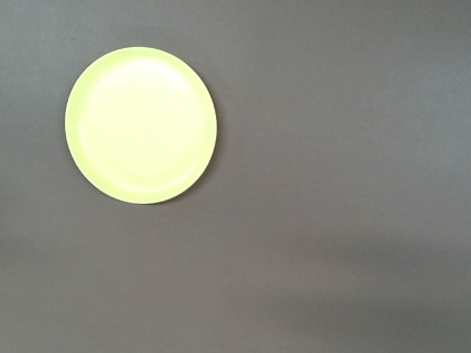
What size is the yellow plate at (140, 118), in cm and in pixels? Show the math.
Actual span ≈ 18.2 cm
Opposite edges: (85, 70), (195, 180)
Span in pixels = √((195 - 85)² + (180 - 70)²) = 156 px
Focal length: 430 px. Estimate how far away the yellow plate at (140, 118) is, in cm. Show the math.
Distance = focal length · actual span / span in pixels = 430 · 18.2 / 156 = 50.2 cm
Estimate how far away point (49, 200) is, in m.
0.555
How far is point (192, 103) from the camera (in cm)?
51.3
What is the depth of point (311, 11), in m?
0.493
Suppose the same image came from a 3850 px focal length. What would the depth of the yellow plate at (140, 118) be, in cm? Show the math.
Distance = focal length · actual span / span in pixels = 3850 · 18.2 / 156 = 449.2 cm
